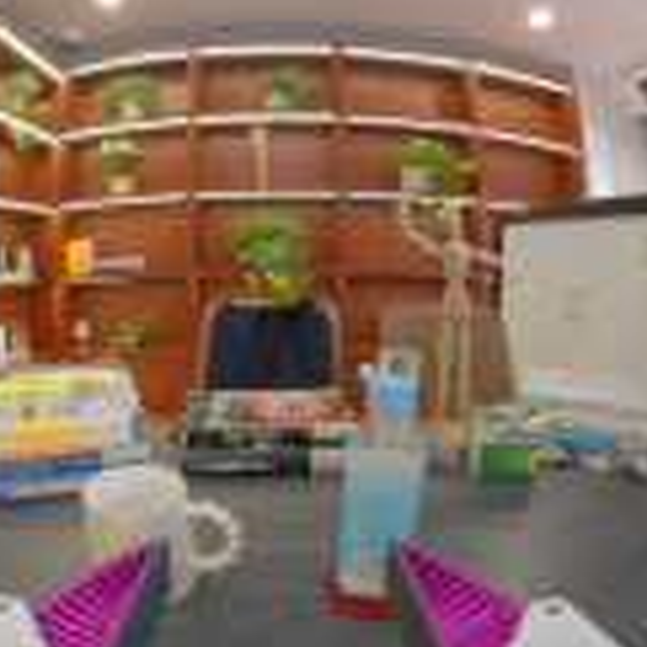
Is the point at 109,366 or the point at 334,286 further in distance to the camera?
the point at 334,286

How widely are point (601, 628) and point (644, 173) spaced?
342.9 cm

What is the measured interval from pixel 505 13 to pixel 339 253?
1744 mm

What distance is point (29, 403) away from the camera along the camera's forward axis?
48.9 centimetres

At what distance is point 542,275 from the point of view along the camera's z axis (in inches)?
50.29

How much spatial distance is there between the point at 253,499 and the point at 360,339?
229.2 cm

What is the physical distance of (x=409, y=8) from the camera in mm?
2097

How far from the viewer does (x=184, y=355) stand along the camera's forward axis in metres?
2.655

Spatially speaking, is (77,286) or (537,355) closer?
(537,355)

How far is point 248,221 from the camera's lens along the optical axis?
2.441m

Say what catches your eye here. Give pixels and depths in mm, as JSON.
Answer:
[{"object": "pale blue label", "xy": [382, 505], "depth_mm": 304}, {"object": "white mug", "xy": [147, 515], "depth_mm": 279}, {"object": "blue chair", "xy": [270, 344], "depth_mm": 1205}]

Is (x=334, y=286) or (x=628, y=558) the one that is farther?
(x=334, y=286)

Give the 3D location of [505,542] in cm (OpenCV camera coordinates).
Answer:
(18.0, 20.5, 38.9)

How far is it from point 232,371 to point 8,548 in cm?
87.1

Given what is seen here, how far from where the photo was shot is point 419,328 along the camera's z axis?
48.85 inches

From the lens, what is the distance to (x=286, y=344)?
47.29 inches

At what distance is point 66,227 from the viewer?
8.099 ft

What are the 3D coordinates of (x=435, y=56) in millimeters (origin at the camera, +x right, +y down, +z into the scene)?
(703, -1598, 2395)
